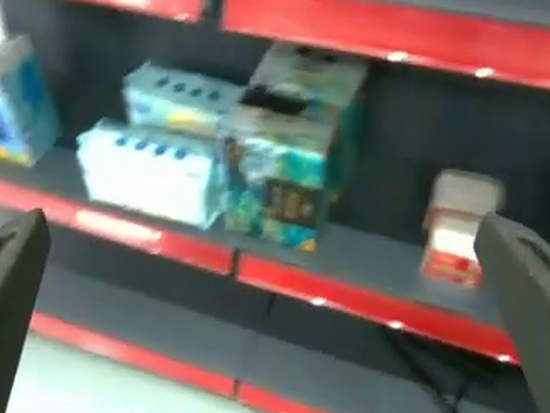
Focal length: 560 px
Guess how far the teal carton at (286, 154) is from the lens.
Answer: 65.6 centimetres
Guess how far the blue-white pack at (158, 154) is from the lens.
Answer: 75.6 centimetres
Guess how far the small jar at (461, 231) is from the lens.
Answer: 72.3 centimetres
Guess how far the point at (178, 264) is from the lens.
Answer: 116.1 centimetres
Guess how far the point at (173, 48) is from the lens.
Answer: 89.1 centimetres
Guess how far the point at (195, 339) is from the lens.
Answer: 105.4 centimetres
